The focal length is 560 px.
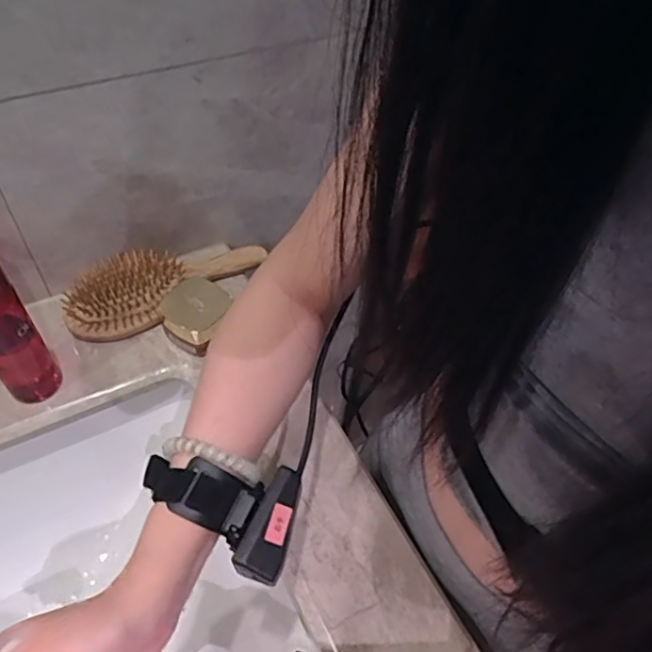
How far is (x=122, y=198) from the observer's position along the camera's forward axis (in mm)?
547

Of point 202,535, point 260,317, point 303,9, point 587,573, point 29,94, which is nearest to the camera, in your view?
point 587,573

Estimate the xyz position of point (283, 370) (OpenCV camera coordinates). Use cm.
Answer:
(-2.9, 3.0, 38.2)

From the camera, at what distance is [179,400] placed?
1.958 feet

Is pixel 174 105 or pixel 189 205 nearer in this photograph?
pixel 174 105

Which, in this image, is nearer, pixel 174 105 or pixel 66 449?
pixel 174 105

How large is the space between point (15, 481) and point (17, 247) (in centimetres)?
22.9

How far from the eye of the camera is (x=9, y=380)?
1.673 ft

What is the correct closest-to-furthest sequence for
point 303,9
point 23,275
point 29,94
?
point 29,94, point 303,9, point 23,275

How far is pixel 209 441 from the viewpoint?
0.354 metres

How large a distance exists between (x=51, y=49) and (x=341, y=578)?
0.462 meters

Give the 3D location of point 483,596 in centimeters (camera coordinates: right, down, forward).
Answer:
(11.4, 19.5, 40.6)

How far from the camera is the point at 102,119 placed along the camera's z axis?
47.9 centimetres

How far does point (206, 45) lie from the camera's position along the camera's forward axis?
0.476 metres

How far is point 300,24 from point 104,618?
1.586ft

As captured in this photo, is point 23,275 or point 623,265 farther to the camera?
point 23,275

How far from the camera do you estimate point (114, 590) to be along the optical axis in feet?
1.082

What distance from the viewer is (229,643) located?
1.750ft

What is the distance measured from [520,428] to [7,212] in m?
0.463

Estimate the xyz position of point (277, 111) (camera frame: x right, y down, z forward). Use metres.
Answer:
(-0.048, -0.214, 0.562)

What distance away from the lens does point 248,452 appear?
0.364 metres

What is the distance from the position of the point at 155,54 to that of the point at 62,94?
0.081 m

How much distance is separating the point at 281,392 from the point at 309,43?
1.112 feet
